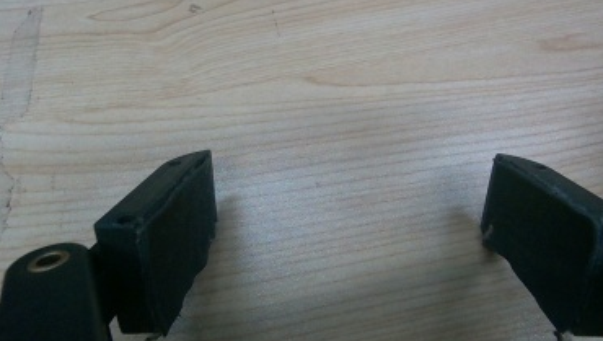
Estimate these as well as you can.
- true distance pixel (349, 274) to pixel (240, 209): 47 millimeters
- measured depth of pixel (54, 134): 150 millimeters
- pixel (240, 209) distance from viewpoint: 136 millimeters
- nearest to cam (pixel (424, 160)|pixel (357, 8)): Pixel (424, 160)
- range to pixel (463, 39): 160 millimeters
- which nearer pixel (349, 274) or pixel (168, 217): Pixel (168, 217)
